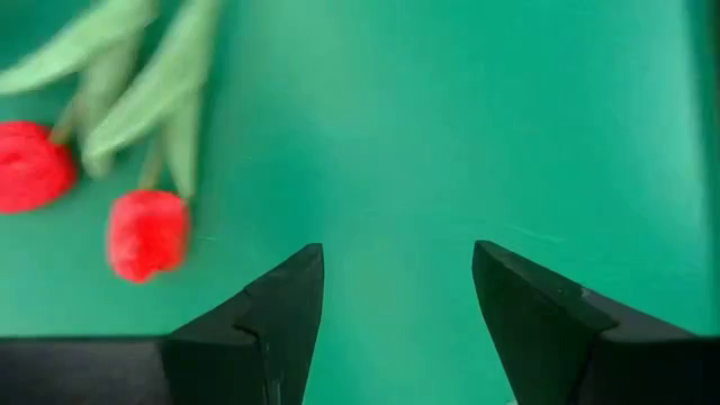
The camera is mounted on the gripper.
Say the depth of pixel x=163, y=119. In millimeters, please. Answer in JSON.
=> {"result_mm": 175}
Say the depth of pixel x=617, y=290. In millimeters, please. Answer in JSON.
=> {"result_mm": 245}
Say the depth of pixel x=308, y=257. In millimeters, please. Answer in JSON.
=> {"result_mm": 95}
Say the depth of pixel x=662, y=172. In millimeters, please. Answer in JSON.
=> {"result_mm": 242}
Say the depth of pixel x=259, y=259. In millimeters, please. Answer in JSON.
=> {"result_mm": 205}
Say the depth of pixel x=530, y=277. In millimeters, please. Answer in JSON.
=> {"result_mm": 79}
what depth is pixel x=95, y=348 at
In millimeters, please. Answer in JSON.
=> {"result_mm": 35}
